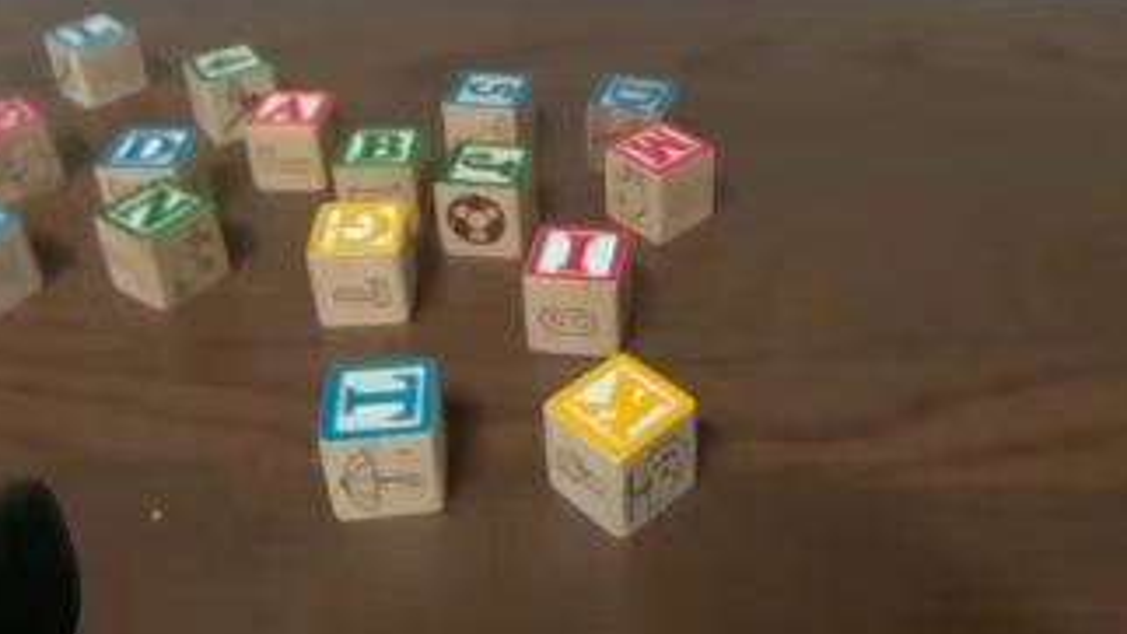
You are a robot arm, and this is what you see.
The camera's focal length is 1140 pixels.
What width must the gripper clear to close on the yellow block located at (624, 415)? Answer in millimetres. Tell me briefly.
Best guess: 42 mm.
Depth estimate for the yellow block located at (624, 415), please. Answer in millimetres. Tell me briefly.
About 301 mm.
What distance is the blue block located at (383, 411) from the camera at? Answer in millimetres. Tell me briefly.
Depth: 304 mm.
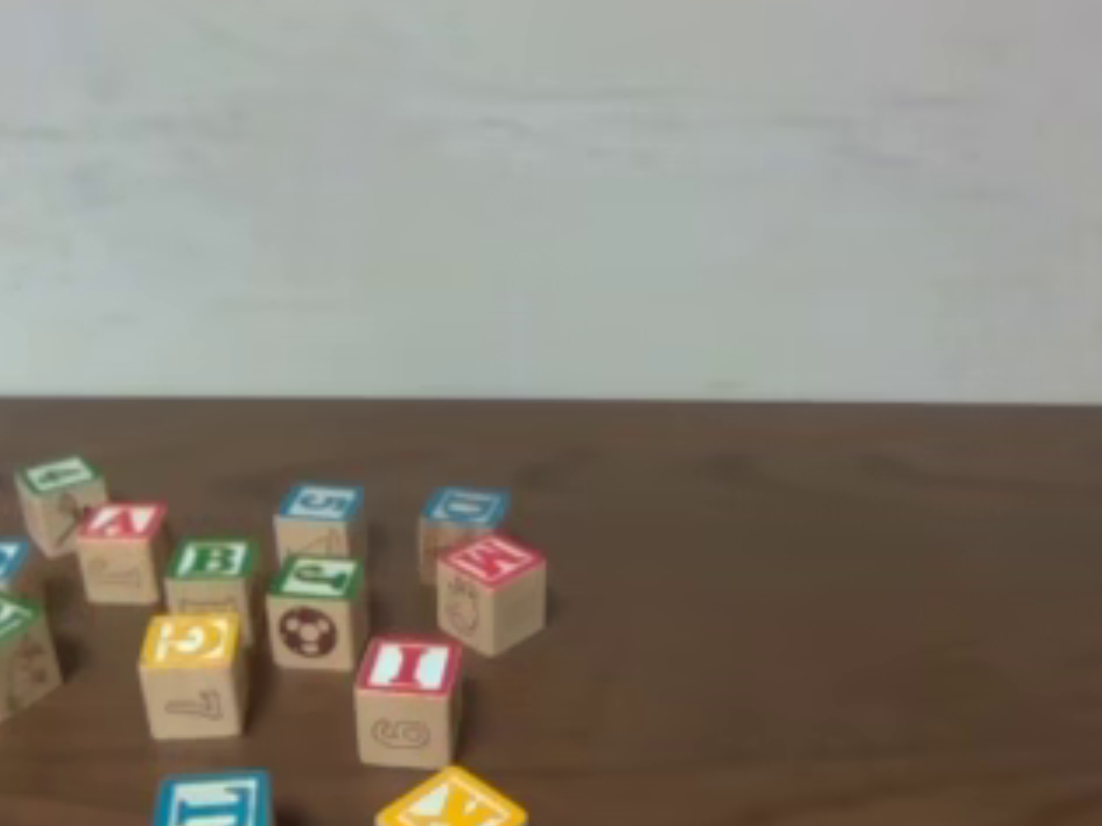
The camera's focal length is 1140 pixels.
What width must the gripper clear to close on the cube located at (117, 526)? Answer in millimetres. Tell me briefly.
Best guess: 34 mm.
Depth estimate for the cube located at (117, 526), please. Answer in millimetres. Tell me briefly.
About 442 mm.
